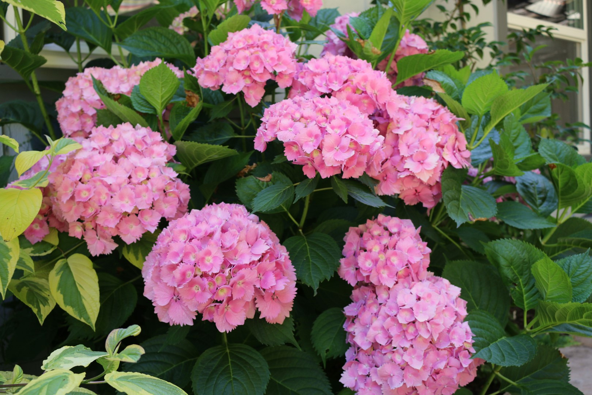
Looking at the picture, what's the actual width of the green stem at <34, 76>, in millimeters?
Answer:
Around 7 millimeters across.
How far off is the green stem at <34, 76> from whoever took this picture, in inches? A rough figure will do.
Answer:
It's 37 inches away.
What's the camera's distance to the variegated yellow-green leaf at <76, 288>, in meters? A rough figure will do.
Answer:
Close to 0.76 meters.
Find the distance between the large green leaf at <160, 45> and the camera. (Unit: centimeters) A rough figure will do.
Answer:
I'd say 94 centimeters.
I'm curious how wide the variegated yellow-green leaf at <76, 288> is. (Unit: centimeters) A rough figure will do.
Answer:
Probably around 5 centimeters.
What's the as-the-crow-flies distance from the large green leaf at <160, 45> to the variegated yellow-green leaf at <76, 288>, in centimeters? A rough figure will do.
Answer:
Roughly 36 centimeters.
